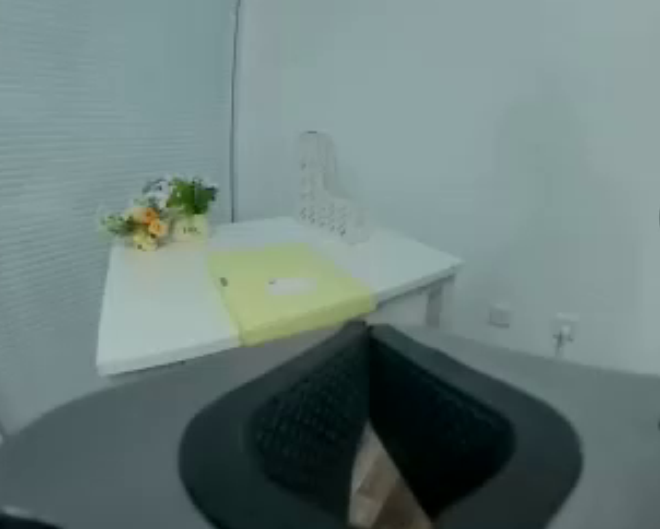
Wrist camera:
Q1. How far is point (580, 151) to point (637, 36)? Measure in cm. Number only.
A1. 44.1

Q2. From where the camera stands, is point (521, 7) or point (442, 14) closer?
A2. point (521, 7)

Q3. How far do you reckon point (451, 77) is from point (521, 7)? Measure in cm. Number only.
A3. 35.9

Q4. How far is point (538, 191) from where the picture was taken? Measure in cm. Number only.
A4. 96.6

